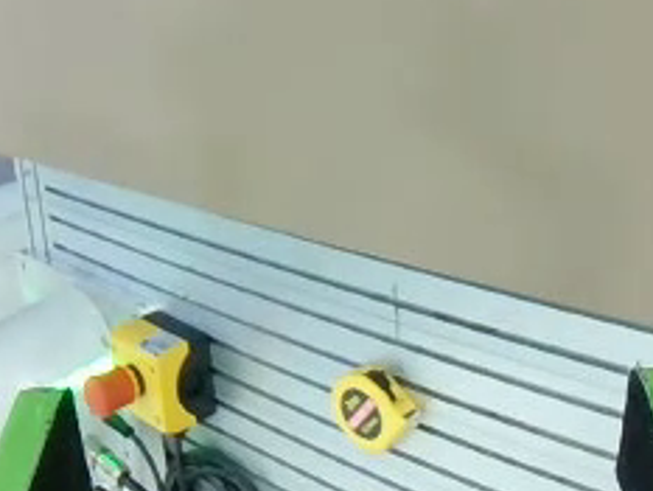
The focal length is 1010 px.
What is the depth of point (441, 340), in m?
0.65
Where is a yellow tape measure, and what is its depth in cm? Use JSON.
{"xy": [371, 405], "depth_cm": 68.3}
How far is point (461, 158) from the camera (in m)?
0.43
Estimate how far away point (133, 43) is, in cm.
58.3
